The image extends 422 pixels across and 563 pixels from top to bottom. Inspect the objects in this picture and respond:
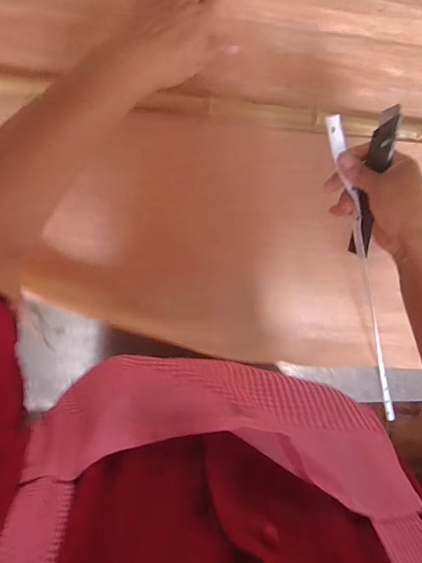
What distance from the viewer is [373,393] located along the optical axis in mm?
583

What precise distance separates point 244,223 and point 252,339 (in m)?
0.150

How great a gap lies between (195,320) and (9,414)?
27.8 centimetres

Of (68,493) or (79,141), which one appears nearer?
(68,493)

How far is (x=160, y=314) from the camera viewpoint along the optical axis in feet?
1.620

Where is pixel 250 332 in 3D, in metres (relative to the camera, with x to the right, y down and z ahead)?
(0.051, 0.066, 0.509)

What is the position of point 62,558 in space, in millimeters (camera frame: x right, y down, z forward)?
(-65, 121, 170)

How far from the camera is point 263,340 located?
0.518 m

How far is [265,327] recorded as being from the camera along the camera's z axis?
1.690 ft

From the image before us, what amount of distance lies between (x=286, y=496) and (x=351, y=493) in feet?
0.133

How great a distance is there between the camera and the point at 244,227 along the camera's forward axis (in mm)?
487

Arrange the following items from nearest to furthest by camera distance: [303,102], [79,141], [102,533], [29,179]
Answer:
[102,533], [29,179], [79,141], [303,102]

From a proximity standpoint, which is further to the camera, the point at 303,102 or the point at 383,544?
the point at 303,102

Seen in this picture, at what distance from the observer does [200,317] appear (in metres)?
0.493

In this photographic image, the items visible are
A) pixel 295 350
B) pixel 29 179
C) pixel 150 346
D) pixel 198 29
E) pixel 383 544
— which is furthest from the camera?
pixel 150 346

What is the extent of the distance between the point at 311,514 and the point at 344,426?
0.083m

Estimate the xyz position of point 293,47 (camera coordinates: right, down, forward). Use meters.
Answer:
(0.100, -0.281, 0.468)

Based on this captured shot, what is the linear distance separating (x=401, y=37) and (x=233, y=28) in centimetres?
21.2

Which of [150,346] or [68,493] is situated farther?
[150,346]

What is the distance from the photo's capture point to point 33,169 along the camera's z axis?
0.949ft

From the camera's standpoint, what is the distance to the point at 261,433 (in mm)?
252

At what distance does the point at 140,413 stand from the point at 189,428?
0.109 feet

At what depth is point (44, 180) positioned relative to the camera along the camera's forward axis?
0.977 ft
